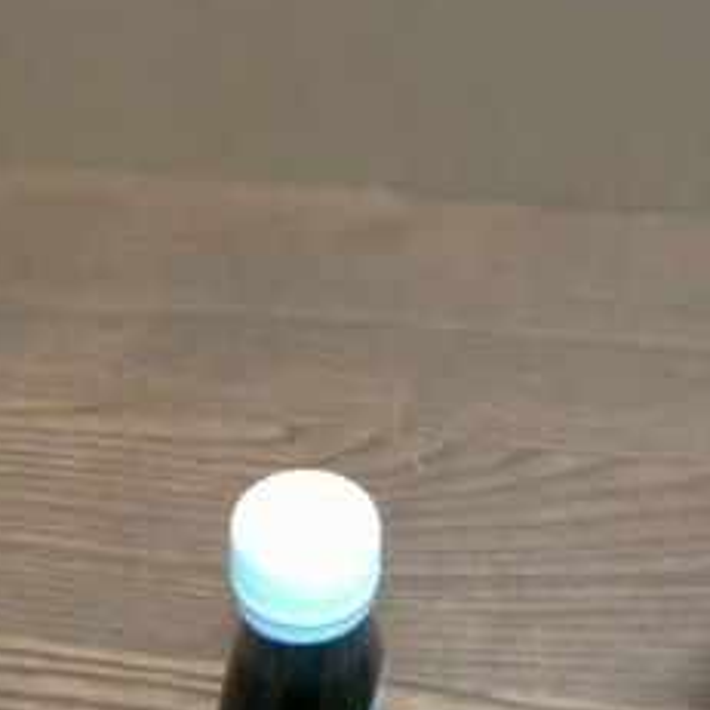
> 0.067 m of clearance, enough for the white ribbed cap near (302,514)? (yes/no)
yes
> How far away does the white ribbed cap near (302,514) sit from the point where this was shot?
0.196 m
